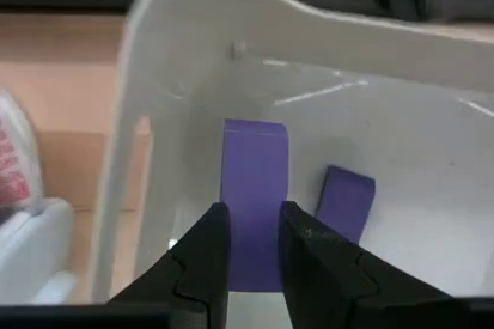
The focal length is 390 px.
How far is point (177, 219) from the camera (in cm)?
16.7
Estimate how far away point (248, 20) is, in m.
0.12
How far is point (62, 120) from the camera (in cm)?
17.3
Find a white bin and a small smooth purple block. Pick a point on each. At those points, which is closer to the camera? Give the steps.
White bin: pixel (483, 160), depth ≈ 16.5 cm
Small smooth purple block: pixel (255, 140), depth ≈ 11.5 cm
Comparison: 11.5 < 16.5
Closer: small smooth purple block
